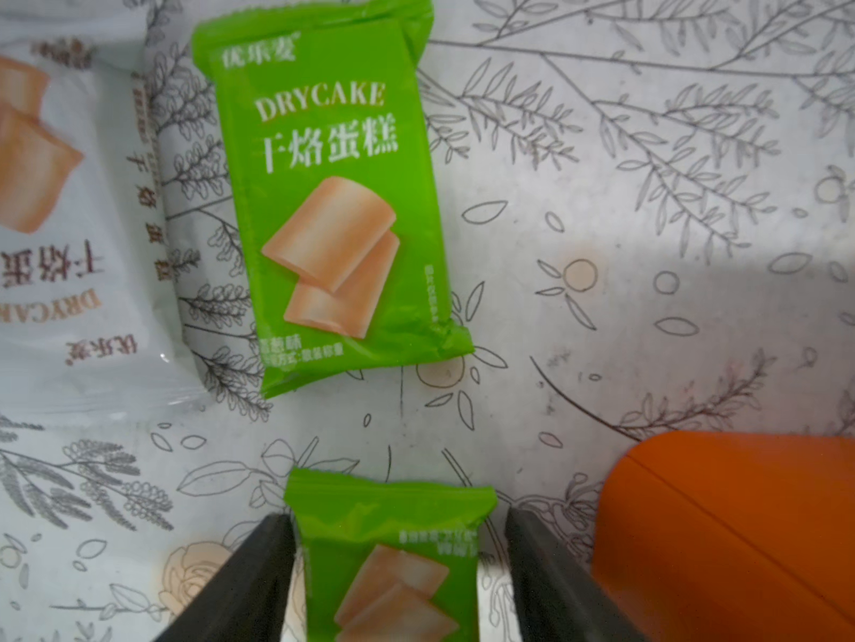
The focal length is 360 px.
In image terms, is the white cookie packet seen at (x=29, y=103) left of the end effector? yes
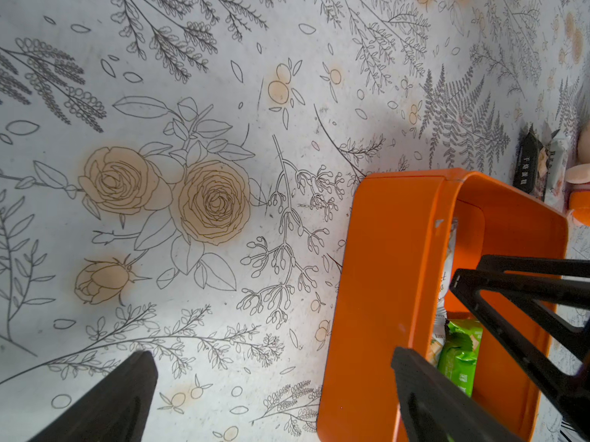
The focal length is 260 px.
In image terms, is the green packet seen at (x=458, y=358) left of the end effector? no
